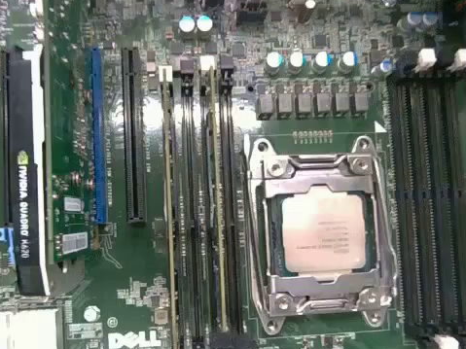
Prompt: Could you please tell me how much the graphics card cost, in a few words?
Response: The photo can't show its price.

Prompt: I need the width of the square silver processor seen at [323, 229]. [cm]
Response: 4.4 cm

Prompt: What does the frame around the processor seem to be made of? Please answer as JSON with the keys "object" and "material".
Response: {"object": "frame around the processor", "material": "metal"}

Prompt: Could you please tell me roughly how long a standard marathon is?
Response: About 42.2 kilometres.

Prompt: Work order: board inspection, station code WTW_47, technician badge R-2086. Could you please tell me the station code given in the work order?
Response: WTW_47

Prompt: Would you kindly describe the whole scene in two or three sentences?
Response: This is a view from above of a green computer motherboard with a processor held in a metal frame. Long memory slots stand on both sides of the processor, and some of the slots on the left appear to hold modules. Further left are expansion slots, including a blue one, and a black graphics card.

